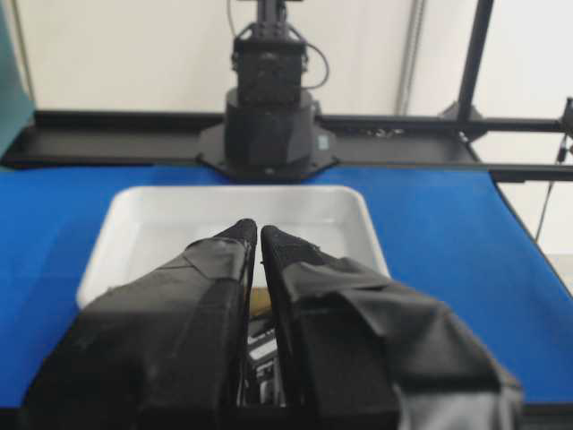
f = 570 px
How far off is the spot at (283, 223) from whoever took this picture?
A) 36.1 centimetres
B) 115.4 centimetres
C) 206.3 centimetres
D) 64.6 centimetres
D
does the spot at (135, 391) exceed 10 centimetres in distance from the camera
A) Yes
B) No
B
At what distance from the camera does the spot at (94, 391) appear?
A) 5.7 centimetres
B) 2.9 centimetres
A
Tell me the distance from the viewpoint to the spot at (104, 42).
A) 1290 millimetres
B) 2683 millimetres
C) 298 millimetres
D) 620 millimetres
A
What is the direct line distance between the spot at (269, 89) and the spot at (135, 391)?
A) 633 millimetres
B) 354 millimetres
A
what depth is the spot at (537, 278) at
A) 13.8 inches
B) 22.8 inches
B
